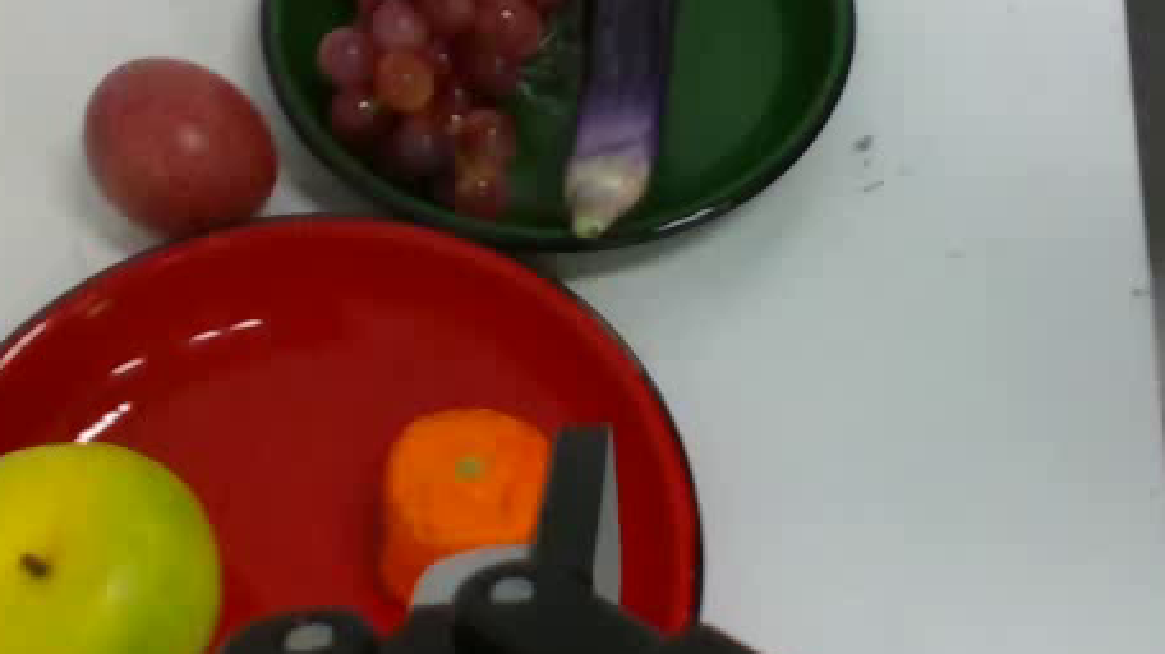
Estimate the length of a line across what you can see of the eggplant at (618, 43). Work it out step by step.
Real span ~ 3.1 cm
Edge pixels: (588, 41), (672, 49)
Span in the image = sqrt((672 - 588)**2 + (49 - 41)**2) = 84 px
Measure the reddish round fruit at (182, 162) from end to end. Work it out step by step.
Real span ~ 5.9 cm
Edge pixels: (157, 60), (200, 231)
Span in the image = sqrt((200 - 157)**2 + (231 - 60)**2) = 176 px
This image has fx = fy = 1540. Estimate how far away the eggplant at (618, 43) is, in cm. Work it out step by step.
Distance = focal length * real span / span in the image = 1540 * 3.1 / 84 = 56.8 cm
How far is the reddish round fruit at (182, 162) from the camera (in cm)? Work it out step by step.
Distance = focal length * real span / span in the image = 1540 * 5.9 / 176 = 51.6 cm
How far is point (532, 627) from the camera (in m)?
0.129
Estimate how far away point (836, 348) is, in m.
0.544
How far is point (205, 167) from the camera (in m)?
0.516
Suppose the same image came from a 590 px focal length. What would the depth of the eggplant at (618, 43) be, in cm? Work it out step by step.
Distance = focal length * real span / span in the image = 590 * 3.1 / 84 = 21.8 cm
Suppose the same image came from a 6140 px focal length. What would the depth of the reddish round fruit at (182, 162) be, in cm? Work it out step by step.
Distance = focal length * real span / span in the image = 6140 * 5.9 / 176 = 205.8 cm
